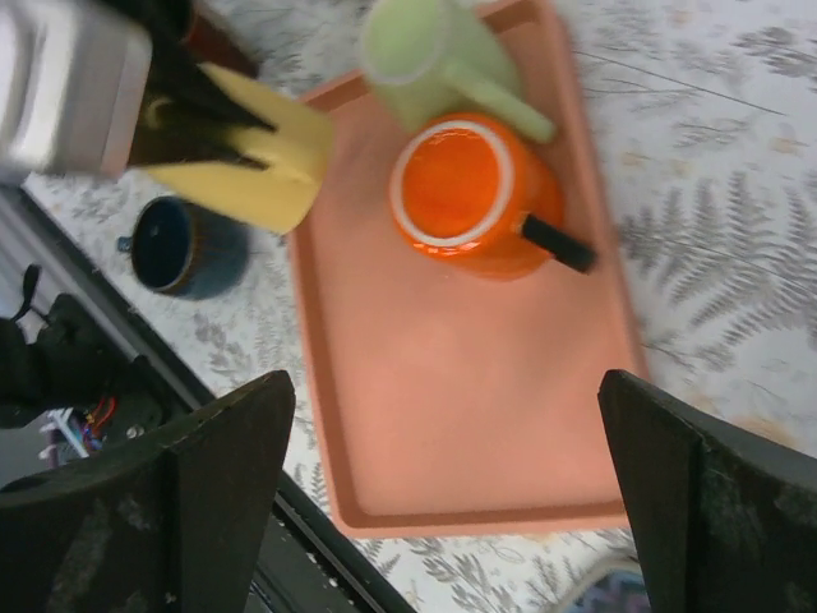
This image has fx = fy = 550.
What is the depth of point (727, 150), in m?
0.34
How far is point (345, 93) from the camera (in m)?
0.42
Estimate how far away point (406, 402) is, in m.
0.40
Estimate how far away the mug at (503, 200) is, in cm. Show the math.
True size ≈ 8.0 cm
Edges: (443, 261), (543, 162)
Size in the image = √((543 - 443)² + (261 - 162)²) = 141 px
Depth = focal length · true size / size in the image = 550 · 8.0 / 141 = 31.2 cm
